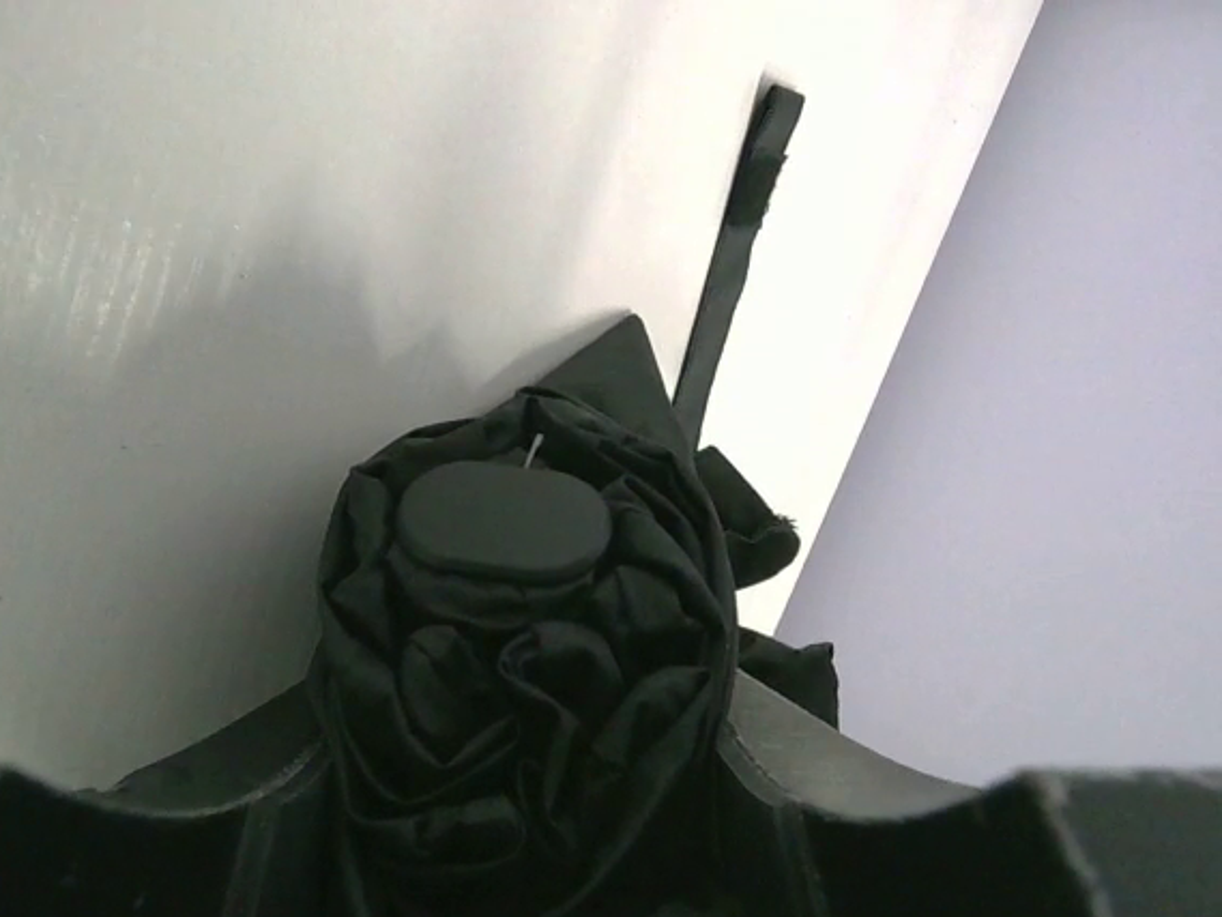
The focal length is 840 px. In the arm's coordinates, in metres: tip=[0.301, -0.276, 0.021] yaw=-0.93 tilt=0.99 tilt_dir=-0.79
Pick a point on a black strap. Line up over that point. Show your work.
Black strap: at (776, 117)
Where the gripper would land: (414, 566)
Offset right in the picture: about 0.148 m
Offset up in the picture: about 0.042 m
Picture right, in the arm's axes = (cos(yaw), sin(yaw)) = (cos(-0.93), sin(-0.93)) = (0.598, -0.802)
Picture up, in the arm's axes = (-sin(yaw), cos(yaw)) = (0.802, 0.598)
Move = offset right * picture right + offset up * picture up = 0.148 * (0.598, -0.802) + 0.042 * (0.802, 0.598) = (0.122, -0.094) m
New position = tip + move = (0.301, -0.276) + (0.122, -0.094) = (0.423, -0.370) m
Length of the move = sqrt(0.122^2 + (-0.094)^2) = 0.154 m
Lined up before the move (within 0.02 m)? 0.154 >= 0.02, so no
